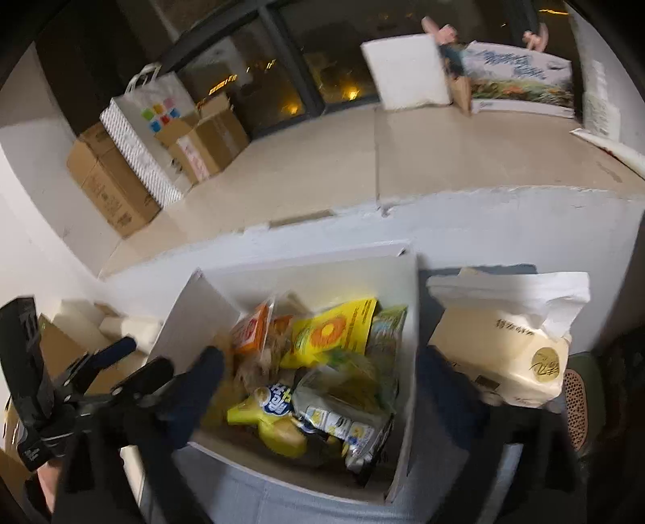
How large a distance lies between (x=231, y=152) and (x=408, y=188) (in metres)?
0.604

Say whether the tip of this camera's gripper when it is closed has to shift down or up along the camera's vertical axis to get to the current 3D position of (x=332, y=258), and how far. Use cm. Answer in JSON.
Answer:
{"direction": "up", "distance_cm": 5.6}

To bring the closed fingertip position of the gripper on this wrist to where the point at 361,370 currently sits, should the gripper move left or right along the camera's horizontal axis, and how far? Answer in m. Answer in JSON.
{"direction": "right", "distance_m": 0.035}

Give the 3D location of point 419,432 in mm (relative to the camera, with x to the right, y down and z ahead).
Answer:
(101, 153, 198)

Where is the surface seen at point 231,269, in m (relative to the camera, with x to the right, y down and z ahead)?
(-0.111, -0.012, 0.305)

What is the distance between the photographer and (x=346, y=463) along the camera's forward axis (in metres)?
0.140

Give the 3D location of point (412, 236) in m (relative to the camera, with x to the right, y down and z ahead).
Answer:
(0.110, -0.050, 0.270)

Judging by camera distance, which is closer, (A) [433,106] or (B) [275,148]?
(A) [433,106]

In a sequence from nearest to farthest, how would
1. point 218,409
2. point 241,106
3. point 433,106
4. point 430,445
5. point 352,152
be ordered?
point 430,445 < point 218,409 < point 352,152 < point 433,106 < point 241,106

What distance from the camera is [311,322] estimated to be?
31.1 centimetres

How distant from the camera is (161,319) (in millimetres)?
703

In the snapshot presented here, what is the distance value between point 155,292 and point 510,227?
2.397 ft

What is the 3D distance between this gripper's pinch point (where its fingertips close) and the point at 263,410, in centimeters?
13.0

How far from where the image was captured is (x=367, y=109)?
20.95 inches

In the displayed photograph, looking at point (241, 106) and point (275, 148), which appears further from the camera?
point (241, 106)

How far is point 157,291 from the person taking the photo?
534mm

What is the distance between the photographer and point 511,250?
0.793 feet

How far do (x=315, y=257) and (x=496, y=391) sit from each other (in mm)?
227

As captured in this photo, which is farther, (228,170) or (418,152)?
(228,170)

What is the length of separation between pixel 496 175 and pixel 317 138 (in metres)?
0.387

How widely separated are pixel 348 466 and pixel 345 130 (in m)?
0.555

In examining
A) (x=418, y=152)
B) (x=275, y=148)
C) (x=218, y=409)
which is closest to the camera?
(x=218, y=409)

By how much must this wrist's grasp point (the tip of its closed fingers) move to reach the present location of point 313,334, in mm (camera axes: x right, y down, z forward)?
(-6, 28, 156)

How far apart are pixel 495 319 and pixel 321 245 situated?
0.218 meters

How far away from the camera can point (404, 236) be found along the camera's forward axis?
274 millimetres

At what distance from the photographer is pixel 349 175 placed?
311 millimetres

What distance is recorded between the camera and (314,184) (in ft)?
1.089
